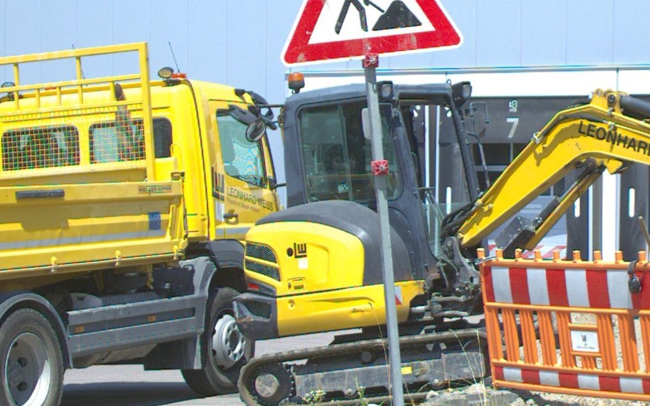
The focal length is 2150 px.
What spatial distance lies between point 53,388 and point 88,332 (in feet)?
1.89

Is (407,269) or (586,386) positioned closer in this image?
(586,386)

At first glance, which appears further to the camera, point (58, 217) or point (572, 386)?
point (58, 217)

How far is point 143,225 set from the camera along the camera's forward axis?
17364mm

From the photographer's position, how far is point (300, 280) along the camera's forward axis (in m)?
16.4

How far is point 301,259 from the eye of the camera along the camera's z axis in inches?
647

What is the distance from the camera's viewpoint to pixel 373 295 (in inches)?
632

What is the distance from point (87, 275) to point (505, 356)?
12.7 ft

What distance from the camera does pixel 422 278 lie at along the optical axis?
632 inches

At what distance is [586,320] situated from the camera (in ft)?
46.9

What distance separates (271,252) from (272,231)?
40 centimetres

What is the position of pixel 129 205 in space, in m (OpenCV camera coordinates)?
(-1.56, 0.02, 17.17)

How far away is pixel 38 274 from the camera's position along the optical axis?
16.0 m

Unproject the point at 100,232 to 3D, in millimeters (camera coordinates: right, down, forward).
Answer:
(-1733, 224, 16715)

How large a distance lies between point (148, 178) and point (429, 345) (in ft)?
11.5

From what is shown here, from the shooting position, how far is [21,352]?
15632 millimetres

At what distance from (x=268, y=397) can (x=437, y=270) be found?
161cm

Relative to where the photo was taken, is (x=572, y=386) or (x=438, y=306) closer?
(x=572, y=386)

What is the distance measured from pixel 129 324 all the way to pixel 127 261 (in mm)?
495

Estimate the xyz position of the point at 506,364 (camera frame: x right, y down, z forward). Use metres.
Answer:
(1.32, 1.17, 15.65)

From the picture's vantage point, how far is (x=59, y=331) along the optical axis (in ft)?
52.8
